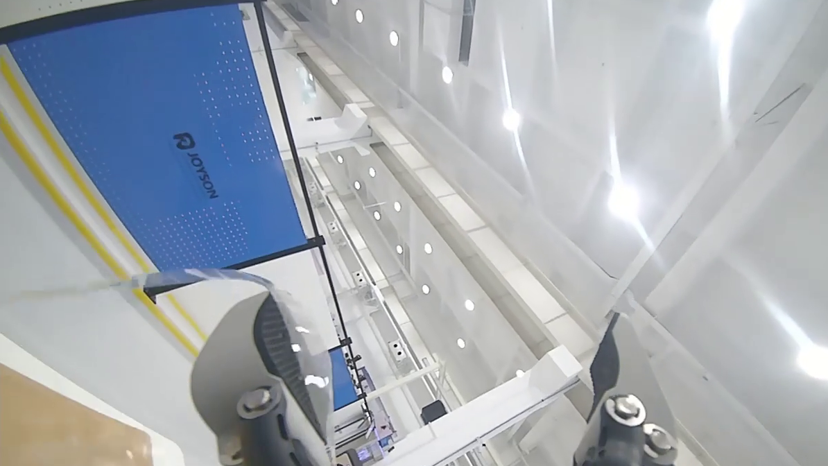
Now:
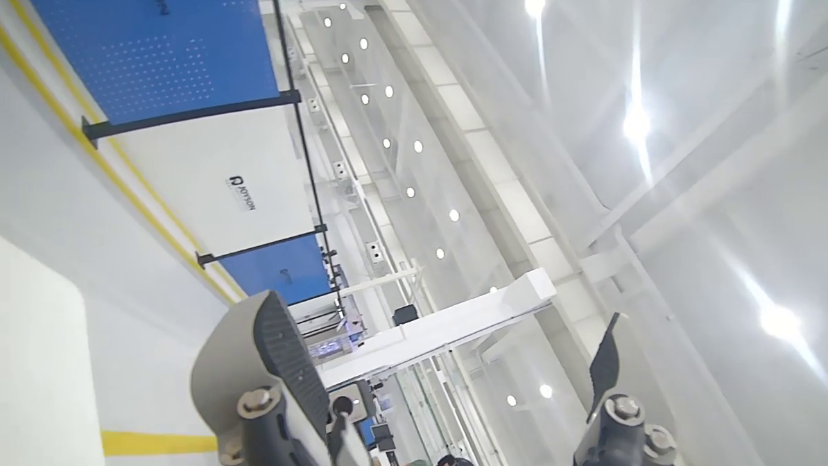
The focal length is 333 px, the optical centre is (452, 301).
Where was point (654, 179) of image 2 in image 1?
[653, 244]
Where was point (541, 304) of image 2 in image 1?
[569, 382]
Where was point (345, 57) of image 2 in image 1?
[357, 184]
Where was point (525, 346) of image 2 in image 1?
[562, 427]
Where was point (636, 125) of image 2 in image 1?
[621, 200]
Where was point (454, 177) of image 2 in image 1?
[464, 271]
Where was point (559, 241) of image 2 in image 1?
[575, 316]
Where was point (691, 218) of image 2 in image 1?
[698, 275]
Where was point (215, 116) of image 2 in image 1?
[254, 264]
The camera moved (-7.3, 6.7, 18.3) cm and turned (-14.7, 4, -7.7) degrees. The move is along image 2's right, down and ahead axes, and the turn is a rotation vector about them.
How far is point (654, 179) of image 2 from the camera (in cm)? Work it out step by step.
Same point in image 1: (653, 244)
Lens distortion: small
Corrected for the turn = (653, 244) rotated by (14.7, -4, 7.7) degrees = (647, 182)
Parallax in x = 647 - 654 = -7 px, too small to triangulate
Depth by eye ≈ 624.9 cm
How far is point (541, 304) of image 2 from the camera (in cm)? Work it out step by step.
Same point in image 1: (569, 382)
Lens distortion: small
Corrected for the turn = (569, 382) rotated by (14.7, -4, 7.7) degrees = (534, 307)
Parallax in x = 534 - 541 = -7 px, too small to triangulate
Depth by eye ≈ 752.7 cm
